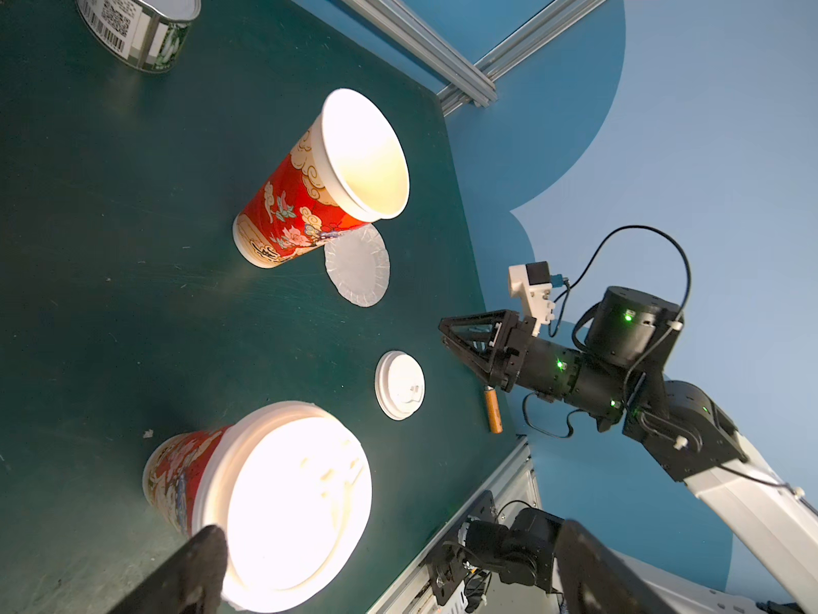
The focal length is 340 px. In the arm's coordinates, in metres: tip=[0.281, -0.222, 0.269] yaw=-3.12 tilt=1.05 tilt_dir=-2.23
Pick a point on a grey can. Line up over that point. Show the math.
Grey can: pixel (140, 30)
Spot straight below the gripper: (252, 492)
Offset right in the image ≈ -0.063 m
Offset up in the image ≈ 0.310 m
Image right, in the arm's axes = (cos(yaw), sin(yaw)) = (cos(-3.12), sin(-3.12)) = (-1.000, -0.022)
Image up, in the arm's axes = (-sin(yaw), cos(yaw)) = (0.022, -1.000)
Move = offset right × image right + offset up × image up = -0.063 × (-1.000, -0.022) + 0.310 × (0.022, -1.000) = (0.070, -0.309) m
Target = tip + move = (0.281, -0.222) + (0.070, -0.309) = (0.351, -0.531) m
Length of the move = √(0.070² + (-0.309)²) = 0.317 m
Lined up before moving (within 0.02 m)? 0.317 ≥ 0.02, so no
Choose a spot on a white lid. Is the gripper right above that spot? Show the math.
White lid: pixel (399, 378)
Spot straight below the gripper: (252, 492)
Offset right in the image ≈ 0.275 m
Offset up in the image ≈ 0.089 m
Image right, in the arm's axes = (cos(yaw), sin(yaw)) = (cos(-3.12), sin(-3.12)) = (-1.000, -0.022)
Image up, in the arm's axes = (-sin(yaw), cos(yaw)) = (0.022, -1.000)
Move = offset right × image right + offset up × image up = 0.275 × (-1.000, -0.022) + 0.089 × (0.022, -1.000) = (-0.273, -0.095) m
Target = tip + move = (0.281, -0.222) + (-0.273, -0.095) = (0.008, -0.317) m
Length of the move = √((-0.273)² + (-0.095)²) = 0.289 m
Lined up (within 0.02 m)? 0.289 ≥ 0.02, so no
